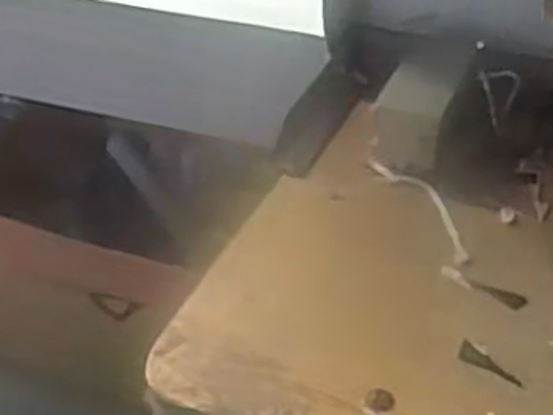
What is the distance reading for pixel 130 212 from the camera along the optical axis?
1310 millimetres

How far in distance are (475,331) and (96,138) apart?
2.940 feet

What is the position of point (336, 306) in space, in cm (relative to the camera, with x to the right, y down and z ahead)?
(3.1, 5.0, 49.4)

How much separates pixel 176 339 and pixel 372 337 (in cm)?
9.7

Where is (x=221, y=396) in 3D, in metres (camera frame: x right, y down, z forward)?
(-0.025, 0.087, 0.446)

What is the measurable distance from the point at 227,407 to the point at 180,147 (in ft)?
3.118

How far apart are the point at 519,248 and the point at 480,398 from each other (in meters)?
0.114

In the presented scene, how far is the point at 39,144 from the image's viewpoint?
48.41 inches

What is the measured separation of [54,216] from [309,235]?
756mm

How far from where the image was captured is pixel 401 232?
537mm

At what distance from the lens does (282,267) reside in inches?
20.36

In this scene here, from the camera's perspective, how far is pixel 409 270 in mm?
513

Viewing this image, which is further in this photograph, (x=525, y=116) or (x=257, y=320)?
(x=525, y=116)

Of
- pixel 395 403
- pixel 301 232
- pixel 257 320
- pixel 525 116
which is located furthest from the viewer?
pixel 525 116

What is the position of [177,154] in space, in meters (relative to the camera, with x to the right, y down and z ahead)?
(-0.139, -0.076, 1.365)

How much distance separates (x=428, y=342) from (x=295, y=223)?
4.46 inches

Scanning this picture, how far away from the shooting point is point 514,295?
19.59 inches

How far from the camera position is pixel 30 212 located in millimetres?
1207

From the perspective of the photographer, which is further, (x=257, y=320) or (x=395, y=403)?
(x=257, y=320)

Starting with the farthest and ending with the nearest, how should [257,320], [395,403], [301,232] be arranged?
[301,232], [257,320], [395,403]

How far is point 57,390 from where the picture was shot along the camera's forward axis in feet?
4.339

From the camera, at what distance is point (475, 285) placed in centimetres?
50.4
